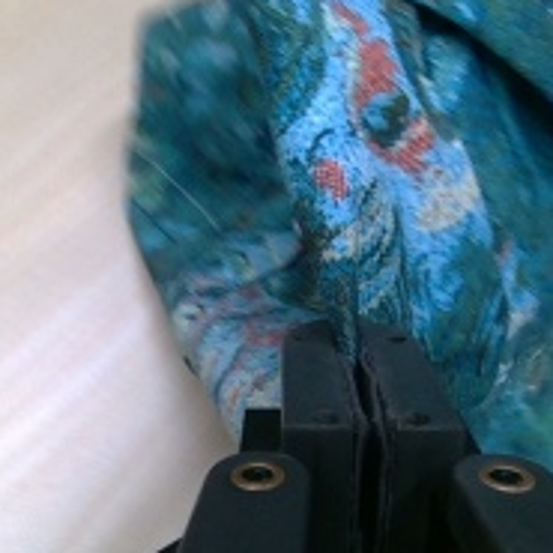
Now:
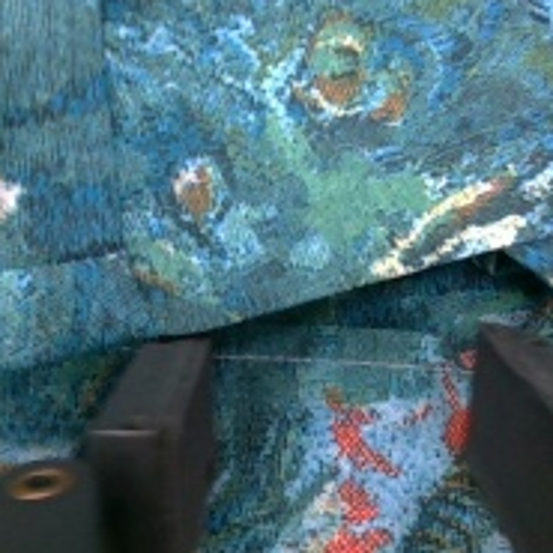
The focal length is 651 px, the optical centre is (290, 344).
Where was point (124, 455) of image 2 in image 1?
on the gripper
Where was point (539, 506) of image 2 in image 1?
on the gripper
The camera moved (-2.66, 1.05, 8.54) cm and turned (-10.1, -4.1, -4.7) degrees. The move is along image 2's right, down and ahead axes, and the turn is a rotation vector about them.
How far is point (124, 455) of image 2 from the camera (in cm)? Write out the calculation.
In image 1: it moves with the camera, so can't triangulate
Estimated depth ~ 6.8 cm
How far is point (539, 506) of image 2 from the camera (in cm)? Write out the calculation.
In image 1: it moves with the camera, so can't triangulate
Estimated depth ~ 7.6 cm
